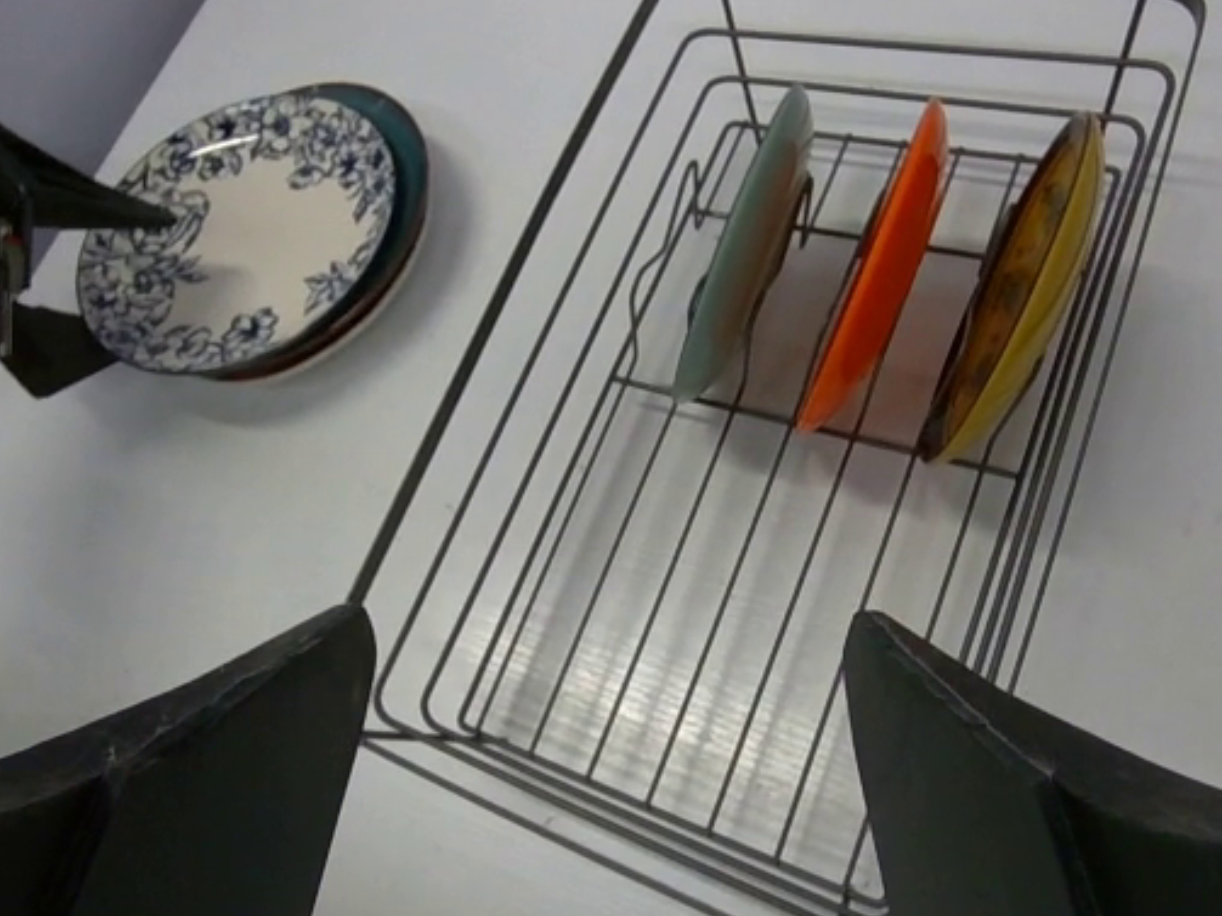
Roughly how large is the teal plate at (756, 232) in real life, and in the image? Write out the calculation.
True size ≈ 13.2 cm
Edges: (688, 399), (808, 107)
Size in the image = √((808 − 688)² + (399 − 107)²) = 316 px
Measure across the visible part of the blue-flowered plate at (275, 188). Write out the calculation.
True size ≈ 21.7 cm
Edges: (84, 312), (392, 158)
Size in the image = √((392 − 84)² + (312 − 158)²) = 344 px
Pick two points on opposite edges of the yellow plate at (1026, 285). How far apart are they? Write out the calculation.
True size ≈ 13.4 cm
Edges: (958, 456), (1094, 115)
Size in the image = √((1094 − 958)² + (456 − 115)²) = 367 px
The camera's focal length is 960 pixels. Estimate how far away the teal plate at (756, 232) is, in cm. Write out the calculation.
Depth = focal length × true size ÷ size in the image = 960 × 13.2 ÷ 316 = 40.1 cm
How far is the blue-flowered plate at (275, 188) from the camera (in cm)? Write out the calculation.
Depth = focal length × true size ÷ size in the image = 960 × 21.7 ÷ 344 = 60.6 cm
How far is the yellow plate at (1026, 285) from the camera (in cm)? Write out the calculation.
Depth = focal length × true size ÷ size in the image = 960 × 13.4 ÷ 367 = 35.1 cm
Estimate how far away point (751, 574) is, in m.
0.458
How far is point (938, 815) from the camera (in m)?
0.101
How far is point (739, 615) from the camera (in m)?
0.453
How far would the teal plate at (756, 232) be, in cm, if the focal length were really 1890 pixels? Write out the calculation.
Depth = focal length × true size ÷ size in the image = 1890 × 13.2 ÷ 316 = 78.9 cm
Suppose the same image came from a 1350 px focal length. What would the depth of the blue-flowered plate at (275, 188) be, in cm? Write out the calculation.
Depth = focal length × true size ÷ size in the image = 1350 × 21.7 ÷ 344 = 85.2 cm
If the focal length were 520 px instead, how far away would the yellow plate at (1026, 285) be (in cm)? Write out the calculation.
Depth = focal length × true size ÷ size in the image = 520 × 13.4 ÷ 367 = 19.0 cm
